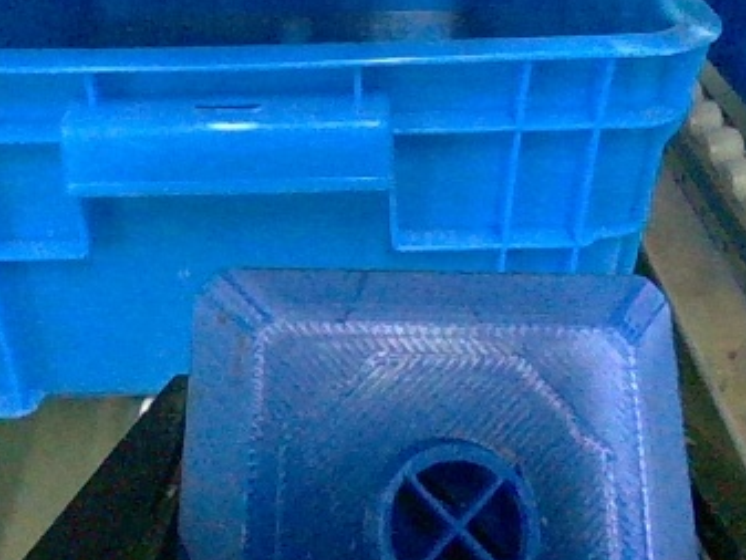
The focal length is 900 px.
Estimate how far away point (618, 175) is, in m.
0.310
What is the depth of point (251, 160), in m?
0.283
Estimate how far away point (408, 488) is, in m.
0.065
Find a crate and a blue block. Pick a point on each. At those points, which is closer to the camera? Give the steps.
Crate: pixel (21, 118), depth ≈ 28.8 cm
Blue block: pixel (439, 501), depth ≈ 6.6 cm
Comparison: 6.6 < 28.8
Answer: blue block
